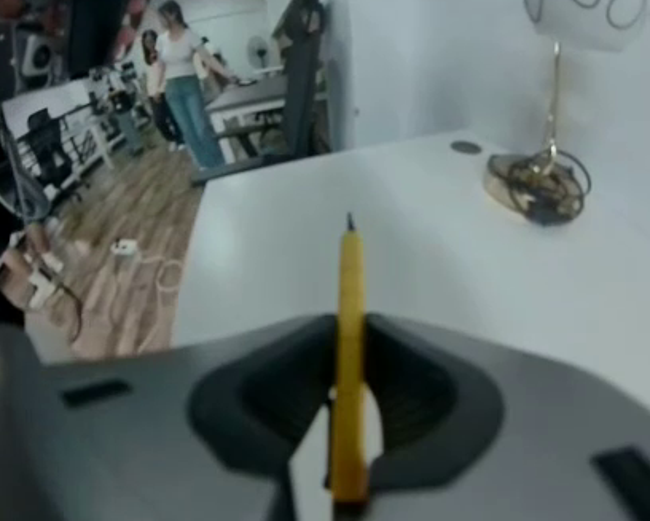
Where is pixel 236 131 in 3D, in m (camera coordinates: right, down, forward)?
(-0.455, -0.616, 1.040)

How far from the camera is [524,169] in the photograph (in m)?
0.267

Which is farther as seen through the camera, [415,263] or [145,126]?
[145,126]

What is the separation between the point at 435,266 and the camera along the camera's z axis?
233 millimetres

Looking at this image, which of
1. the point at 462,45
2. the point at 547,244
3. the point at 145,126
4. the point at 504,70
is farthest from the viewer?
the point at 145,126

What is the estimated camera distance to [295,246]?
275 mm

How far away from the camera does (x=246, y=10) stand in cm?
343.1

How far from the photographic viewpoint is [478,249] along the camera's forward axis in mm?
238

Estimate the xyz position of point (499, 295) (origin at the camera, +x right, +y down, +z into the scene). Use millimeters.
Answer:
(164, 41, 199)

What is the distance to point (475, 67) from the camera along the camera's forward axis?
0.357 metres

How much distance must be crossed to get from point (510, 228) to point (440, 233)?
0.097 m

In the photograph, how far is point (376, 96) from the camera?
0.630 metres

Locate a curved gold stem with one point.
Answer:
(555, 97)

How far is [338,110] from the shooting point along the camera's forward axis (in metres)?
0.825

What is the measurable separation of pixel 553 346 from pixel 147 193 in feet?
9.183

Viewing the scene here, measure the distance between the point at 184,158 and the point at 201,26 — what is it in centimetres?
423.8

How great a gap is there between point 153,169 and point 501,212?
10.819 feet

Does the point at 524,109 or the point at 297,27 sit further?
the point at 297,27
